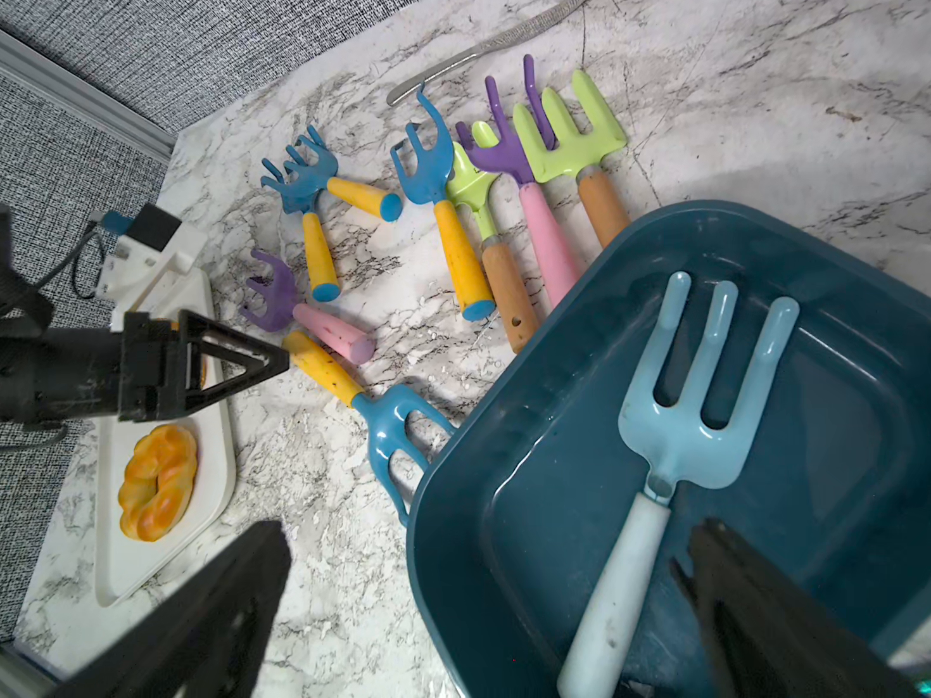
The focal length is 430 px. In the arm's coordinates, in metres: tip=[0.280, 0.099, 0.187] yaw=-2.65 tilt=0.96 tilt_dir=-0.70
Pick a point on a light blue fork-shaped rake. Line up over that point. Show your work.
Light blue fork-shaped rake: pixel (689, 451)
Where the gripper would land: (629, 522)
Gap right in the picture: about 0.034 m
Gap up in the picture: about 0.033 m
Picture right, in the arm's axes = (cos(yaw), sin(yaw)) = (cos(-2.65), sin(-2.65)) = (-0.882, -0.472)
Picture up, in the arm's axes = (-sin(yaw), cos(yaw)) = (0.472, -0.882)
Move = gap right * picture right + gap up * picture up = 0.034 * (-0.882, -0.472) + 0.033 * (0.472, -0.882) = (-0.014, -0.045) m
Target = tip + move = (0.280, 0.099) + (-0.014, -0.045) = (0.266, 0.054) m
Length of the move = sqrt((-0.014)^2 + (-0.045)^2) = 0.047 m
Already lined up (within 0.02 m)? 0.047 >= 0.02, so no
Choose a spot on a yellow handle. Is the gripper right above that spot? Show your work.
Yellow handle: pixel (313, 361)
Where the gripper would land: (629, 522)
Gap right in the picture: about -0.259 m
Gap up in the picture: about 0.116 m
Picture right, in the arm's axes = (cos(yaw), sin(yaw)) = (cos(-2.65), sin(-2.65)) = (-0.882, -0.472)
Picture up, in the arm's axes = (-sin(yaw), cos(yaw)) = (0.472, -0.882)
Move = gap right * picture right + gap up * picture up = -0.259 * (-0.882, -0.472) + 0.116 * (0.472, -0.882) = (0.283, 0.020) m
Target = tip + move = (0.280, 0.099) + (0.283, 0.020) = (0.563, 0.119) m
Length of the move = sqrt(0.283^2 + 0.020^2) = 0.284 m
Lined up (within 0.02 m)? 0.284 >= 0.02, so no
